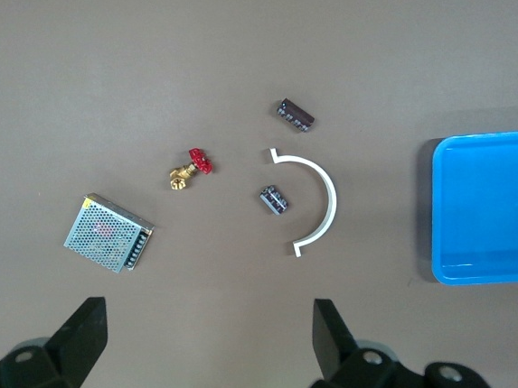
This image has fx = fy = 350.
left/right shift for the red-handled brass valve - 1.6 inches to the left.
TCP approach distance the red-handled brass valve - 16.7 inches.
